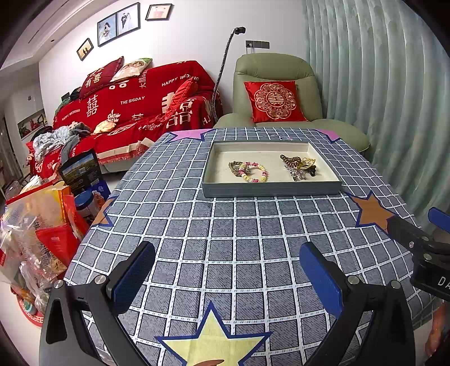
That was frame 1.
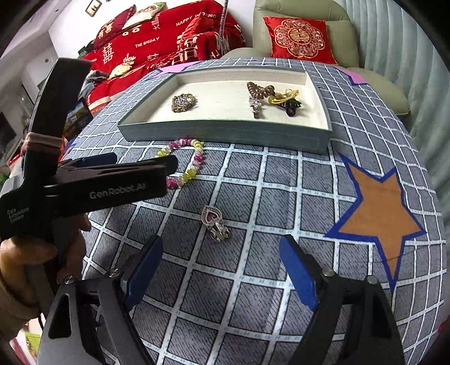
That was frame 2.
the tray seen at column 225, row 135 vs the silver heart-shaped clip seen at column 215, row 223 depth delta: 4.5 cm
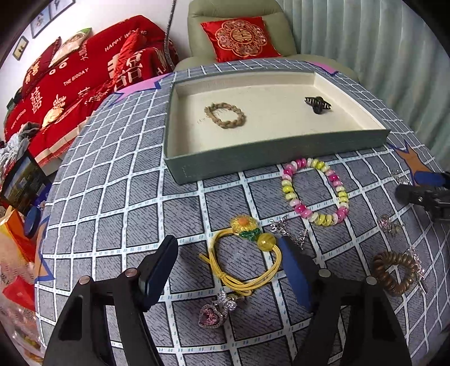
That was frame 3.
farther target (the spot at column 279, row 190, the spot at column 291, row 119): the spot at column 291, row 119
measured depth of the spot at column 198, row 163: 14.2 cm
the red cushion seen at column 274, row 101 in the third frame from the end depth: 109.2 cm
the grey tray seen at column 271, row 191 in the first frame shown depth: 32.5 cm
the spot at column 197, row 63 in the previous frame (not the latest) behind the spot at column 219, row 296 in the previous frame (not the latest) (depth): 35.1 cm
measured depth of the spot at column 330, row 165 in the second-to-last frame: 16.0 cm
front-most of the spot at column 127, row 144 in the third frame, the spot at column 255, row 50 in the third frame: the spot at column 127, row 144 in the third frame
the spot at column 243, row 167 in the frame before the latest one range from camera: 17.7 cm
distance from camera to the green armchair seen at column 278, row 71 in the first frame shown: 115.3 cm
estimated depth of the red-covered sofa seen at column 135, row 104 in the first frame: 145.5 cm
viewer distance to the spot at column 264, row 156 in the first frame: 45.9 cm
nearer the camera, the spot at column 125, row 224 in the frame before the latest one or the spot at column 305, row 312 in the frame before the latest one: the spot at column 305, row 312 in the frame before the latest one
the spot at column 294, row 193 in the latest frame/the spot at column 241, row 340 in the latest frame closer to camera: the spot at column 241, row 340 in the latest frame
